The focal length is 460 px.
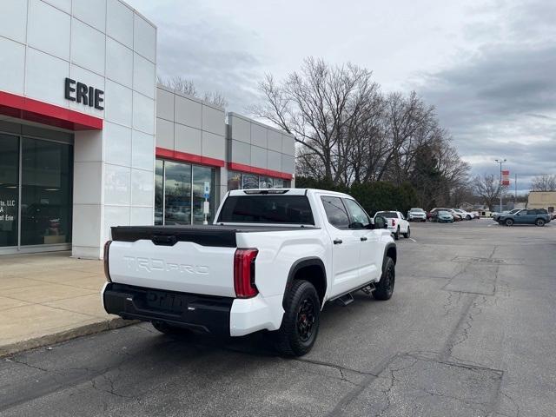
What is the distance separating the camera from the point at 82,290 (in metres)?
8.41

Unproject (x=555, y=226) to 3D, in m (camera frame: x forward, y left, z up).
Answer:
(46.28, -27.69, -1.78)

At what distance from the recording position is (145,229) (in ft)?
15.9

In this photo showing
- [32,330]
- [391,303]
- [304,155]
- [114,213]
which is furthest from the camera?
[304,155]

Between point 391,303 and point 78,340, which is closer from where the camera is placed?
point 78,340

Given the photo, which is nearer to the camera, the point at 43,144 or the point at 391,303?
the point at 391,303

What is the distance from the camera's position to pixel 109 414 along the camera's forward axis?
3.73 metres

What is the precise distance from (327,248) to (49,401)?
10.9 feet

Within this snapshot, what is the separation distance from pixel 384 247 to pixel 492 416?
174 inches

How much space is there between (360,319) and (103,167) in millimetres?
8914

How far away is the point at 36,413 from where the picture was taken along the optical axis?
3.76m

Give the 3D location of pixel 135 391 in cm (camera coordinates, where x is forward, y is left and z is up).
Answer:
(421, 129, -166)

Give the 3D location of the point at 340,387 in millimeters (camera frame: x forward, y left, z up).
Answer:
(4293, -575, -1660)

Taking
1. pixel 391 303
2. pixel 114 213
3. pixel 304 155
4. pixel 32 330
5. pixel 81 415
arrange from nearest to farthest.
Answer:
pixel 81 415 → pixel 32 330 → pixel 391 303 → pixel 114 213 → pixel 304 155

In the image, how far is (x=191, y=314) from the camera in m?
4.42

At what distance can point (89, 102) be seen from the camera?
12344 millimetres

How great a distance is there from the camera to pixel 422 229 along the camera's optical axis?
38375 millimetres

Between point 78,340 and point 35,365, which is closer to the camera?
point 35,365

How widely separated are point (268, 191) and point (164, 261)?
2370mm

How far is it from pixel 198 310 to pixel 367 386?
5.68 feet

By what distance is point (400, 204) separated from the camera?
48.6 m

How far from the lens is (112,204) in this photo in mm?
13195

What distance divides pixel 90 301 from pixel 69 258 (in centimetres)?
608
